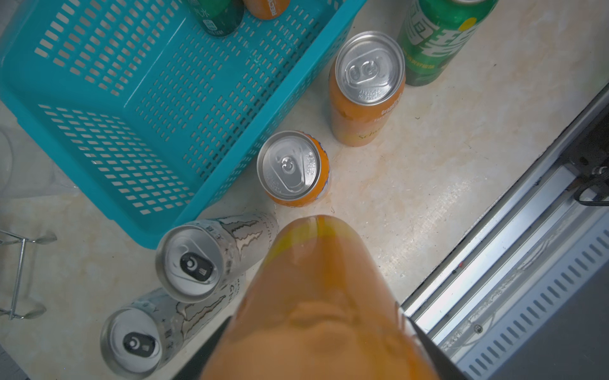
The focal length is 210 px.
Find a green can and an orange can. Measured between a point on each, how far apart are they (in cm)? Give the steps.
Green can: at (441, 22), depth ≈ 17.3 cm
Orange can: at (366, 74), depth ≈ 16.5 cm
Difference in the image plane ≈ 7.6 cm
Depth difference = 17.3 − 16.5 = 0.8 cm
Straight-line distance = √(difference in the image plane² + depth difference²) = √(7.6² + 0.8²) = 7.6 cm
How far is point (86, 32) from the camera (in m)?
0.24
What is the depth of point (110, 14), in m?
0.24
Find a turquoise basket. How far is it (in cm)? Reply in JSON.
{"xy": [151, 104], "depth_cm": 30.2}
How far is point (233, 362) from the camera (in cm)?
5.5
